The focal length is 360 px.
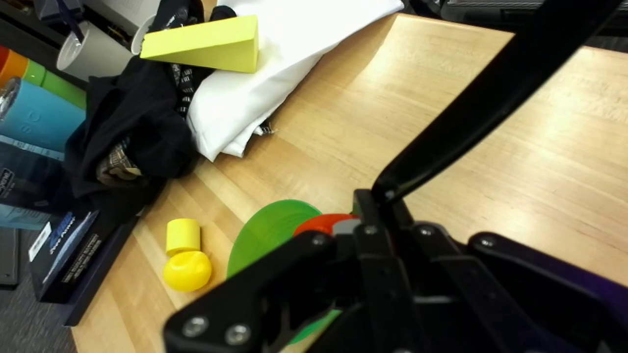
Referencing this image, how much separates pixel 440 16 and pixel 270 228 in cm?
36.1

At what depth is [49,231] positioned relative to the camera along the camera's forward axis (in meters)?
0.558

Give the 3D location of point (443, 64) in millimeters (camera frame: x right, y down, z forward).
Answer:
(121, -105, 337)

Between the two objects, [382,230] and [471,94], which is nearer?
[471,94]

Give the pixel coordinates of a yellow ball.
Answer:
[188,271]

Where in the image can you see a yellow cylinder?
(183, 237)

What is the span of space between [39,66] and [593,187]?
79.5 cm

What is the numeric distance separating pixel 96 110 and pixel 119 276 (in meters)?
0.235

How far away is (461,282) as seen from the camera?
0.092 metres

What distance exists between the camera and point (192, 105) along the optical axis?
0.486 meters

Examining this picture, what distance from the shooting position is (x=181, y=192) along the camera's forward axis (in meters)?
0.496

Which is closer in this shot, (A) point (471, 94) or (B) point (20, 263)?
(A) point (471, 94)

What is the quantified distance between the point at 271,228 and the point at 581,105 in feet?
0.891

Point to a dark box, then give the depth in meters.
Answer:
[64,259], 0.503 meters

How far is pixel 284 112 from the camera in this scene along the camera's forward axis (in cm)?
43.6

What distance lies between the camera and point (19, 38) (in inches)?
32.43

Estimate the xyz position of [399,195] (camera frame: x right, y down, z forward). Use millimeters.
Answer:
(33, 7, 142)

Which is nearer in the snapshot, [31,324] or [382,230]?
[382,230]

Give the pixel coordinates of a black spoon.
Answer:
(441, 130)

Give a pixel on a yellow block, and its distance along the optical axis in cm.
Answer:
(206,44), 43.0 cm

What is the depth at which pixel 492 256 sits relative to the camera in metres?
0.113

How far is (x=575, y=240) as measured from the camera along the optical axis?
9.30 inches
